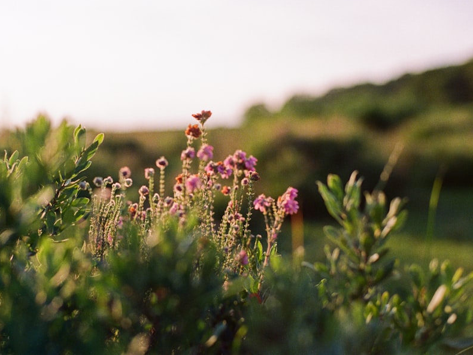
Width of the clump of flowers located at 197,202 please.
186 millimeters, roughly.
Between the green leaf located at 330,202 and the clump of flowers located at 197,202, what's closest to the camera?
That's the green leaf.
